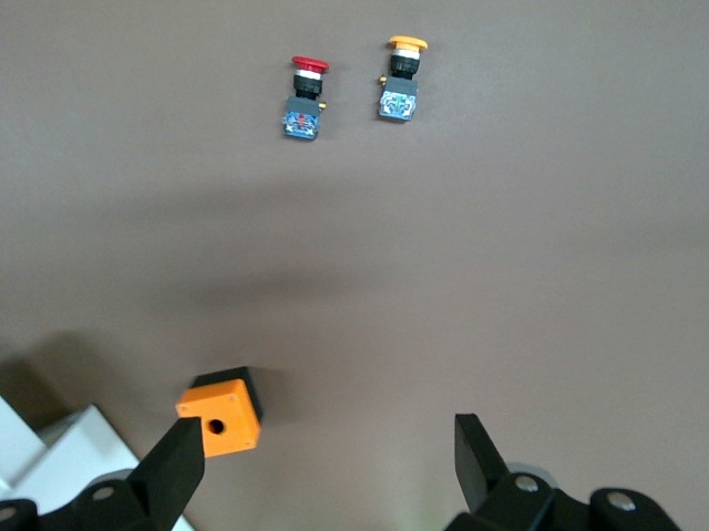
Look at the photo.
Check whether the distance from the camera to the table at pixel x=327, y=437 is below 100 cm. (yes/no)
yes

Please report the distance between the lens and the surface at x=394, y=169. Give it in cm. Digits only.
48

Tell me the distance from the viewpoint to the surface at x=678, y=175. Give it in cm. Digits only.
49

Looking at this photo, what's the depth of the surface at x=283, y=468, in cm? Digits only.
60

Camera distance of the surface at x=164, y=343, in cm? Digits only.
54

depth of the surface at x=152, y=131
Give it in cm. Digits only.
46

